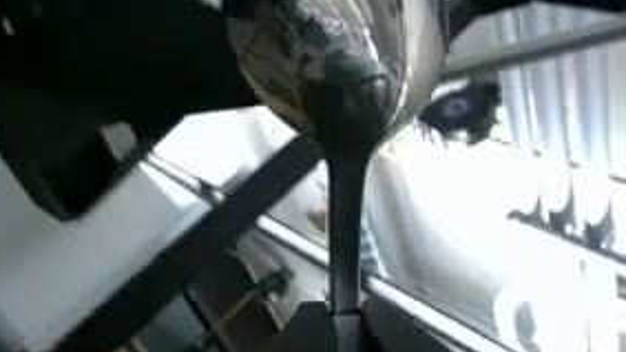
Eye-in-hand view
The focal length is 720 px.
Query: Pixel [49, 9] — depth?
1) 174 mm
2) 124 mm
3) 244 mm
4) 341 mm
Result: 1
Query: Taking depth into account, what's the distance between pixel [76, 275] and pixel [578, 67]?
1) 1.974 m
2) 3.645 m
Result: 2
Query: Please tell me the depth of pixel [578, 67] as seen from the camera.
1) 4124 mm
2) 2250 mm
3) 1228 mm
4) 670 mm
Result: 2
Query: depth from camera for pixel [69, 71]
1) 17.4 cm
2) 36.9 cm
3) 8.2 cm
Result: 1
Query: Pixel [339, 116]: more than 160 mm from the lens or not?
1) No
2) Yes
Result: 1
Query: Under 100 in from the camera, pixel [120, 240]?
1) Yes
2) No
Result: 2
